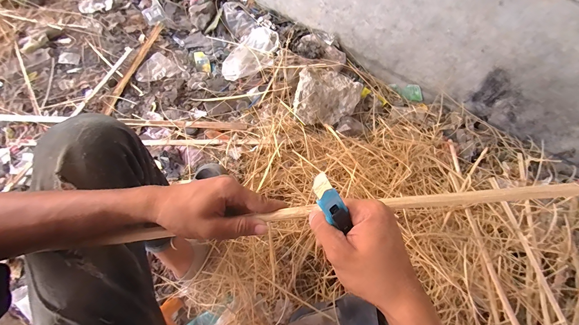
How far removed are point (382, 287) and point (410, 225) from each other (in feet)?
1.94

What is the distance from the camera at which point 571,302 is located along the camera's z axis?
0.69 metres

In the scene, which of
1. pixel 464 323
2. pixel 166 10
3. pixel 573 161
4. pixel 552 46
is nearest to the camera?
pixel 552 46

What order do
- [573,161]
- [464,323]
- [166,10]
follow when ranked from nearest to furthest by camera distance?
1. [464,323]
2. [573,161]
3. [166,10]

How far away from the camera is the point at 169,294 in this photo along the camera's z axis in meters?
0.71

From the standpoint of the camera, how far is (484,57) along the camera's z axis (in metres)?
0.72

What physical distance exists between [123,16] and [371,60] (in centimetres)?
100.1

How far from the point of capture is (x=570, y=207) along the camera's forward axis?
31.48 inches

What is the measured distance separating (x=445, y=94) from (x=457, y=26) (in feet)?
0.77

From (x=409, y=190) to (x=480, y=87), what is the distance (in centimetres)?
38.9

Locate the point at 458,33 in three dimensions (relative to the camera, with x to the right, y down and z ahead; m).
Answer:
(0.467, -0.358, 0.713)

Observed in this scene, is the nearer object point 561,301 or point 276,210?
point 276,210

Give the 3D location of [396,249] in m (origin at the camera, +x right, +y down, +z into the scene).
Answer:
(0.097, 0.079, 0.233)

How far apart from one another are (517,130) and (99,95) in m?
1.38

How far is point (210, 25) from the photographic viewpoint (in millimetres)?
1041

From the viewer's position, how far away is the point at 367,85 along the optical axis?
952 mm

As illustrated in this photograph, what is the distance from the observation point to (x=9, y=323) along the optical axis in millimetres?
649

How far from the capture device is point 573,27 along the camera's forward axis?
1.864 ft

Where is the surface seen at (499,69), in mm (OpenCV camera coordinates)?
(589, -261, 721)

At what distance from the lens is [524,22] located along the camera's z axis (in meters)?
0.61

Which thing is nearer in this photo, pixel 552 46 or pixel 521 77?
pixel 552 46

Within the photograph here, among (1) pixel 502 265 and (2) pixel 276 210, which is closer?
(2) pixel 276 210

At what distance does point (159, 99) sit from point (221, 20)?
1.355 feet
